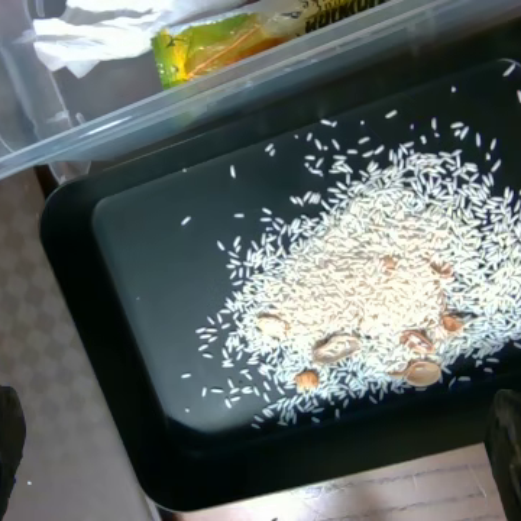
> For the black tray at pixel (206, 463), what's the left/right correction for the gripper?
left 2.7 centimeters
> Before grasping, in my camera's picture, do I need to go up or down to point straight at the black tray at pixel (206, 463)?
down
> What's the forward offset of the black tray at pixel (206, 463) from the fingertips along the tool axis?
13.6 centimeters
